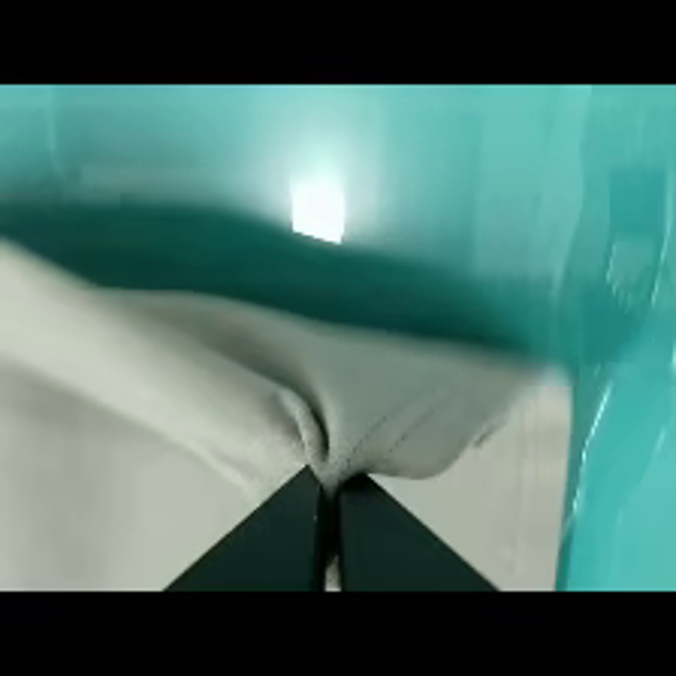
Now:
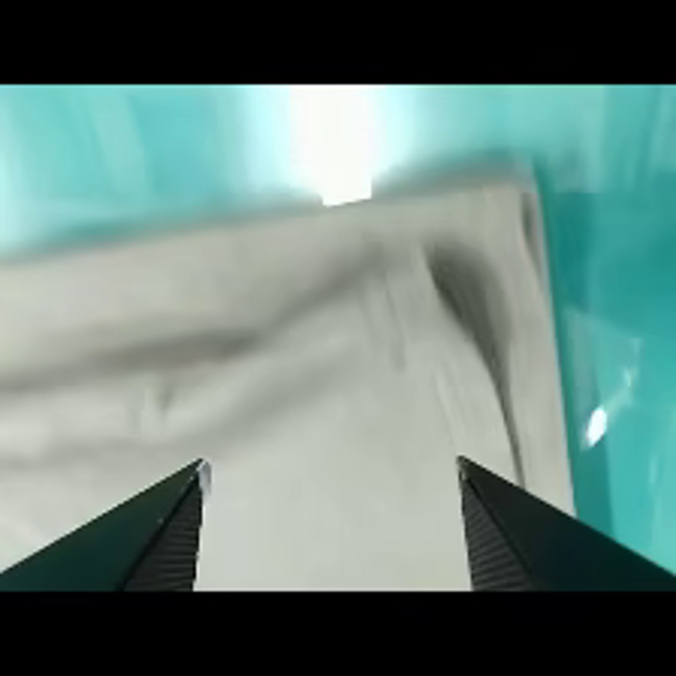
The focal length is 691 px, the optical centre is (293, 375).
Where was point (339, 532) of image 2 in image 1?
out of view
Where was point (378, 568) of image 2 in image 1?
out of view
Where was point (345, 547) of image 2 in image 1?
out of view
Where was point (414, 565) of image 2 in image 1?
out of view
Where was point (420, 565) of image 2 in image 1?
out of view
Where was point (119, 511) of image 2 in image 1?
on the gripper
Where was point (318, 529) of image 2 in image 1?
out of view
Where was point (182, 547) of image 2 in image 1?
on the gripper
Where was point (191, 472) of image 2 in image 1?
on the gripper
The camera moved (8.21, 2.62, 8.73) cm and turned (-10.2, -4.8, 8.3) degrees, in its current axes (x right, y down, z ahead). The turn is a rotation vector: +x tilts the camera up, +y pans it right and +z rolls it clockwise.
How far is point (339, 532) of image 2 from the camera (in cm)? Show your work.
In image 1: out of view, so can't triangulate
Depth by eye ≈ 29.4 cm
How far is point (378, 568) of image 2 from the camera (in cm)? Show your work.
In image 1: out of view, so can't triangulate
Depth by eye ≈ 29.3 cm
